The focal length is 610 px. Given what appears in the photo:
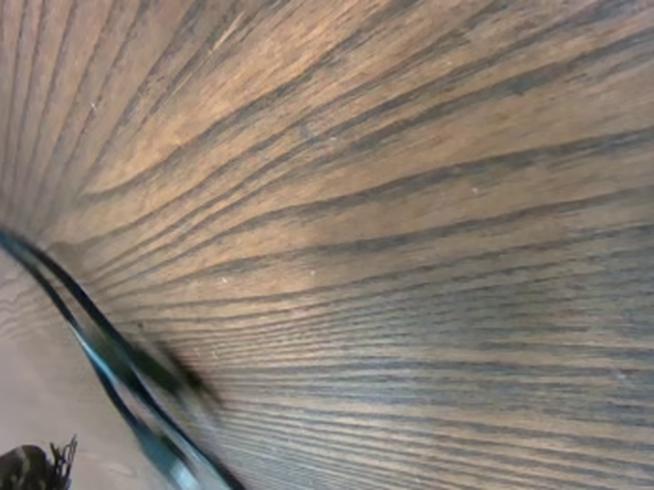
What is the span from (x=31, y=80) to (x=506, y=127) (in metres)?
0.151

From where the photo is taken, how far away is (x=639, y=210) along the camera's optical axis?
2.93 inches

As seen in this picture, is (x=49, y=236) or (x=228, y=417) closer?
(x=228, y=417)

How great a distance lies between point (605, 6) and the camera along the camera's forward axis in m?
0.065

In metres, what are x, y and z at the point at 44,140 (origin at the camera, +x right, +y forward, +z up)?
(-0.089, 0.202, 0.033)

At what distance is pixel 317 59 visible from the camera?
99mm

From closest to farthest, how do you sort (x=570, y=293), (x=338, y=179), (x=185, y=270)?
(x=570, y=293) → (x=338, y=179) → (x=185, y=270)

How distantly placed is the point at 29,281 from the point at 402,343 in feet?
0.880

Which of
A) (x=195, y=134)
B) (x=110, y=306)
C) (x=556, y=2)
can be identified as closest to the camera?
(x=556, y=2)

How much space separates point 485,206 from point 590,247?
0.055ft

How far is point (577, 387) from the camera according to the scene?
9.9cm

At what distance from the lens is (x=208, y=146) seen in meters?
0.136

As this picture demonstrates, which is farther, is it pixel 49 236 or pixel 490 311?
pixel 49 236

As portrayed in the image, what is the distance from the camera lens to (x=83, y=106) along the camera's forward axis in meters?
0.168

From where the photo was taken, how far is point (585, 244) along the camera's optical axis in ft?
0.272

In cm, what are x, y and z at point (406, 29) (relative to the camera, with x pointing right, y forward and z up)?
(1.1, 8.4, 3.0)

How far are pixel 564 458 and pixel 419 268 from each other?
0.046 meters

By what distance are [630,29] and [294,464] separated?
0.187 metres

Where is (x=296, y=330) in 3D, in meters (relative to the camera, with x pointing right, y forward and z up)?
(-0.007, 0.156, -0.022)

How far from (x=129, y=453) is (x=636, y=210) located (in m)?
0.426

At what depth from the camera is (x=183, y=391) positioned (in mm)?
253

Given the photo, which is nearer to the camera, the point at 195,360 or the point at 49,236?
the point at 195,360

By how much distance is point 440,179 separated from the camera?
0.311ft
